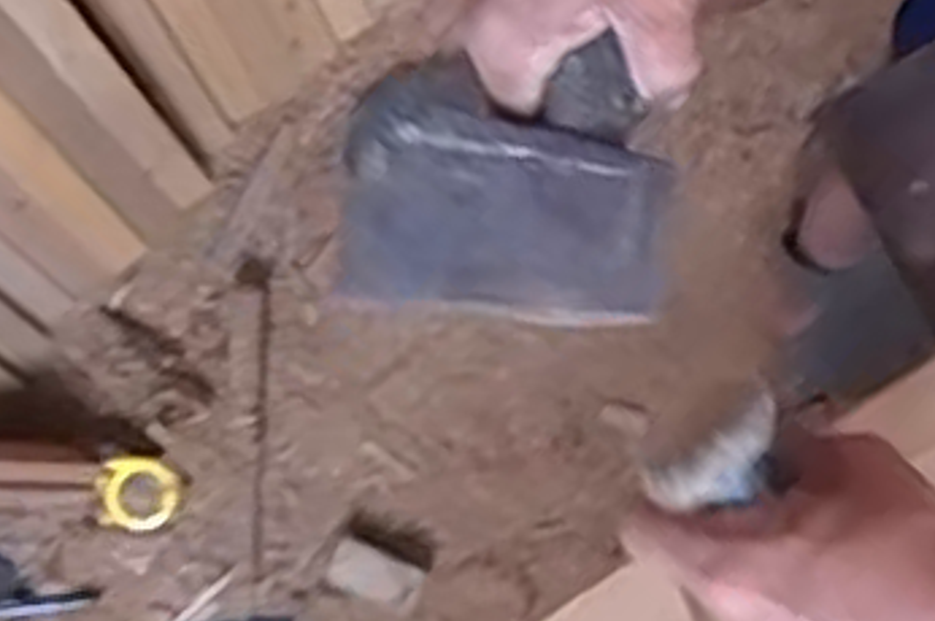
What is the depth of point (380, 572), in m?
1.26
